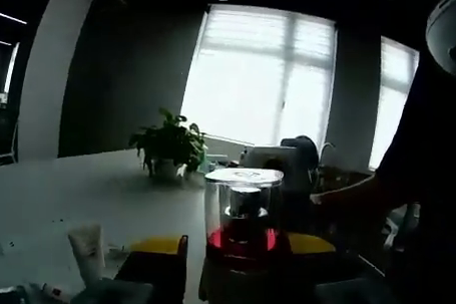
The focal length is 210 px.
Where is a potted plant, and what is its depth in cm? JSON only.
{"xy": [171, 145], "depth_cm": 100.9}
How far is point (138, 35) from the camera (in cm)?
261.5
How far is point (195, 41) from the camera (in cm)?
252.2
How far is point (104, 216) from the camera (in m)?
0.540
